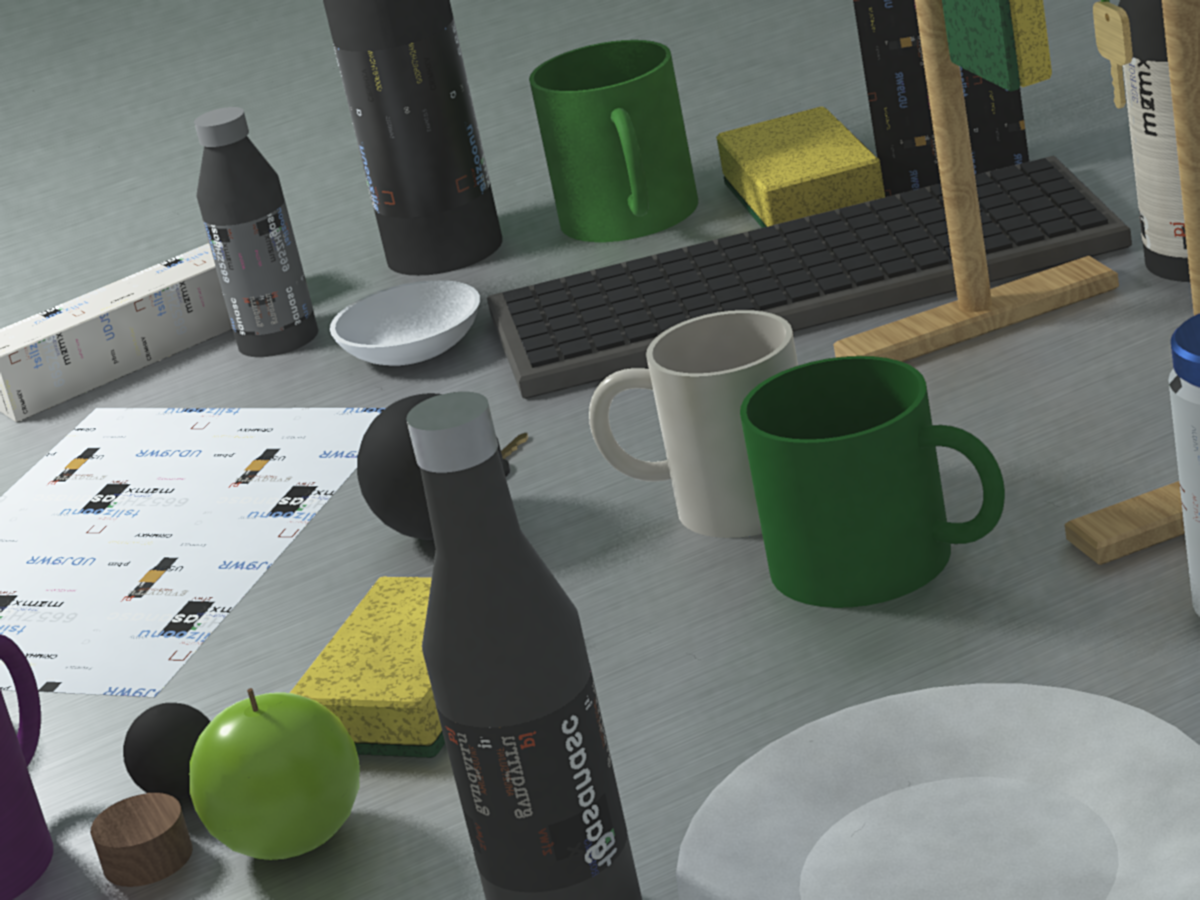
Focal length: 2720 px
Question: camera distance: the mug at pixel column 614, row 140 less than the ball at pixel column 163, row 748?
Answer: No

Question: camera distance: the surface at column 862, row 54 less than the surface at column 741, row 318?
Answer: No

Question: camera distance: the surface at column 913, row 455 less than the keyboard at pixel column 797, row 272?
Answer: Yes

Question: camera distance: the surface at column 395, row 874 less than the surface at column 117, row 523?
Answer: Yes

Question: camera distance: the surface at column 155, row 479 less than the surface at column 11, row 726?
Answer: No

